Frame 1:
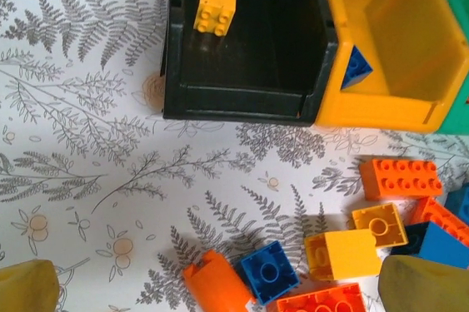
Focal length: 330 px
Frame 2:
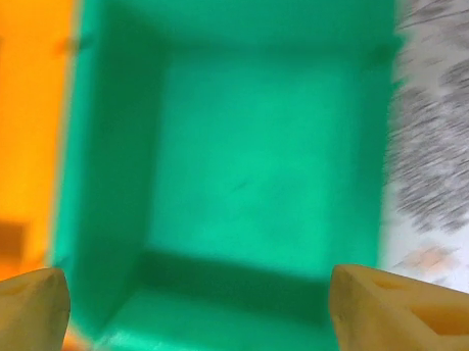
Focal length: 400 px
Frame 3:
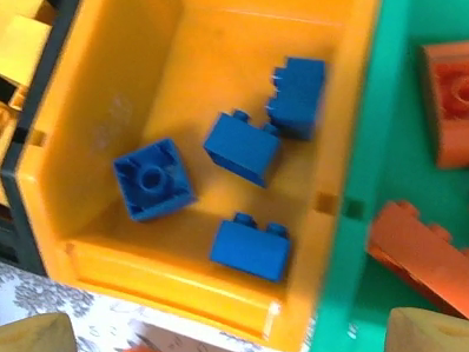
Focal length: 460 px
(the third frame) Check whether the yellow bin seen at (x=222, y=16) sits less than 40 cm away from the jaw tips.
yes
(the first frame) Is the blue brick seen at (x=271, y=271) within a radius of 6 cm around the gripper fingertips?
no
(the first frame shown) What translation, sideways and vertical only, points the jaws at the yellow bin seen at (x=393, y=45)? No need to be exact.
The gripper is lined up with the yellow bin seen at (x=393, y=45) once it moves 18 cm to the right and 3 cm up.
